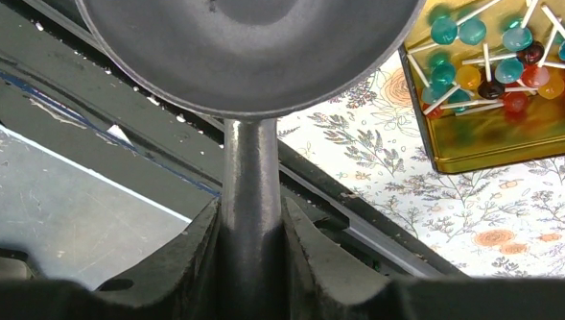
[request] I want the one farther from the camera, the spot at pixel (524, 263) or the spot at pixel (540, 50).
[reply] spot at pixel (524, 263)
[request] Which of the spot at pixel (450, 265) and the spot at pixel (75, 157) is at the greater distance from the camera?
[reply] spot at pixel (450, 265)
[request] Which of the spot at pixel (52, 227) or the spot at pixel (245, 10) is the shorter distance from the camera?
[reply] spot at pixel (245, 10)
